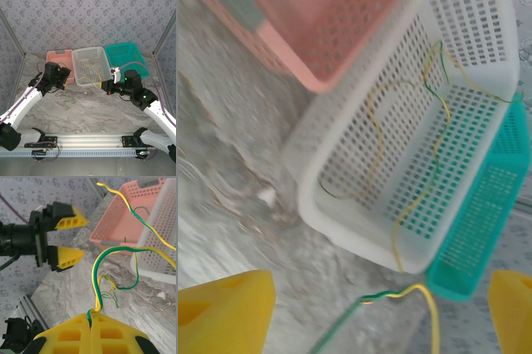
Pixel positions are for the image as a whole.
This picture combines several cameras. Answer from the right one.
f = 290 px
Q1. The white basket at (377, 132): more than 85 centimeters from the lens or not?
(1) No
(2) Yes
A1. (1) No

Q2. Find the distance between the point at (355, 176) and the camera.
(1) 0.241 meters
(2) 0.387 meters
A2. (2) 0.387 meters

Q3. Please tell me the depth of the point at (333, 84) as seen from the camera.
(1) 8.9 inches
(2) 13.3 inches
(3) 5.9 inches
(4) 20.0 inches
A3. (1) 8.9 inches

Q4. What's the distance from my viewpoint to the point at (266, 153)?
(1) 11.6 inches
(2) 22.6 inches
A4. (1) 11.6 inches

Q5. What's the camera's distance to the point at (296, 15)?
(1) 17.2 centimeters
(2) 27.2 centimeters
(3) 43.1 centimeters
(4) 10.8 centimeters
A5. (2) 27.2 centimeters

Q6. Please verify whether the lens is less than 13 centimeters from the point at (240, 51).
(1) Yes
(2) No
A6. (2) No

